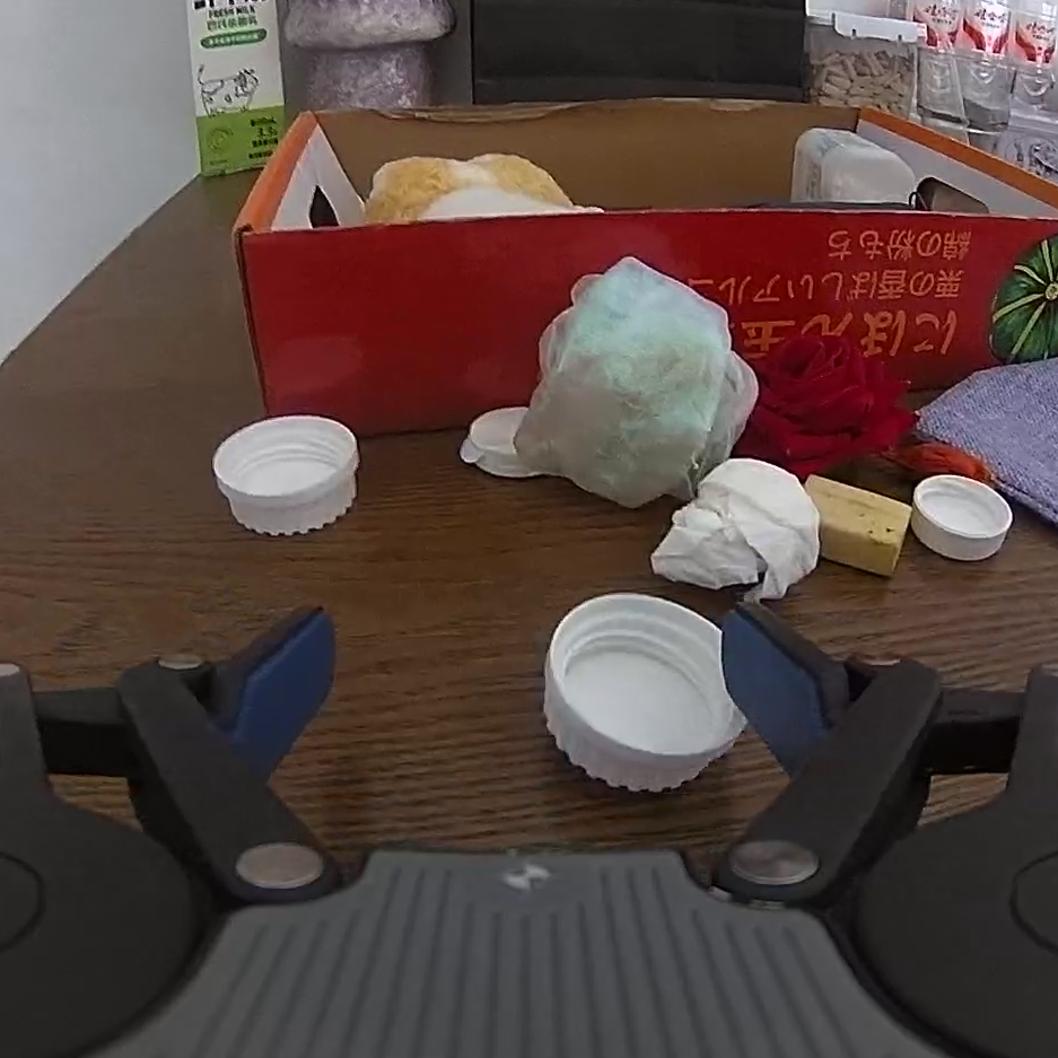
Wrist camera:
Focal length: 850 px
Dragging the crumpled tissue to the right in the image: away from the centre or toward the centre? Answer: Away from the centre.
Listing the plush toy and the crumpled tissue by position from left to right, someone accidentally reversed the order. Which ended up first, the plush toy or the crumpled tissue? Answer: The crumpled tissue.
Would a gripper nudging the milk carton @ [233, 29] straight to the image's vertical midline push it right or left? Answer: Right.
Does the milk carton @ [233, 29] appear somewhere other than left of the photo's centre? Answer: No.
